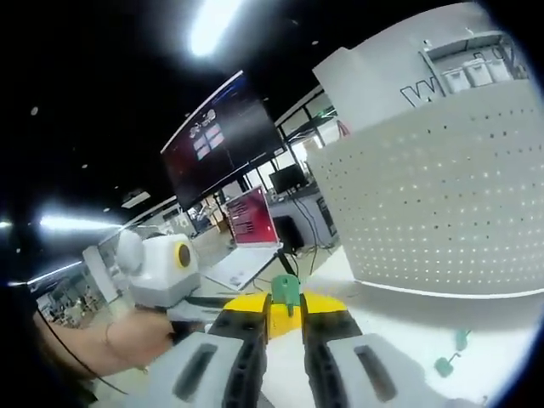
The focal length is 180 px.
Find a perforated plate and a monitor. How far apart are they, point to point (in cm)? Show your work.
Perforated plate: pixel (433, 193), depth ≈ 20.7 cm
Monitor: pixel (286, 178), depth ≈ 299.8 cm
Difference across the image ≈ 51.0 cm
Depth difference = 299.8 − 20.7 = 279.1 cm
Straight-line distance = √(difference across the image² + depth difference²) = √(51.0² + 279.1²) = 283.7 cm
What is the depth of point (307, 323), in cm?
8.2
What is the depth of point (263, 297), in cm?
9.3
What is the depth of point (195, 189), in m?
0.722
